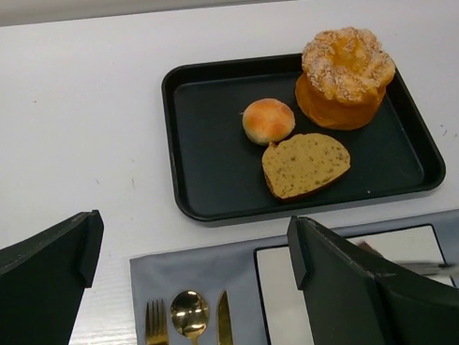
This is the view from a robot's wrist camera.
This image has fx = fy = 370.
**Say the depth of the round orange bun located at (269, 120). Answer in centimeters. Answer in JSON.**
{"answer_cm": 46.6}

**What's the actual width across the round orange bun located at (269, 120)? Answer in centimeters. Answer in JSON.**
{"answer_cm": 6.7}

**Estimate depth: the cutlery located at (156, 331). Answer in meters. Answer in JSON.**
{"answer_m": 0.377}

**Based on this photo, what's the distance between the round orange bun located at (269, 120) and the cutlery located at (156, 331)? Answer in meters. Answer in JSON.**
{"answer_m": 0.280}

